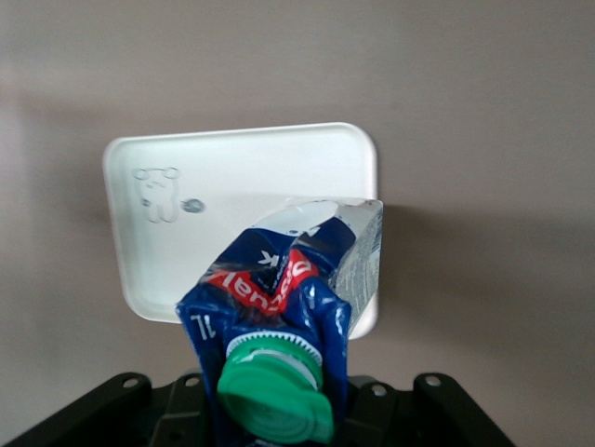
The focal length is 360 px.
Of the tray seen at column 214, row 196 and the green cap seen at column 274, row 382, the camera is farther from the tray.
The camera depth at the milk seen at column 288, row 279 is 10.9 cm.
From the viewpoint of this photo, the spot at column 341, row 64 is 33.3 cm away.
In this image, the depth of the spot at column 377, row 368 is roughly 38.7 cm.
The green cap seen at column 274, row 382 and the spot at column 22, row 254 are 56.2 cm apart.
The distance from the camera to the spot at column 288, row 231 comes out to 14.8 cm.
From the viewpoint of this photo, the spot at column 352, row 212 is 19.3 cm away.
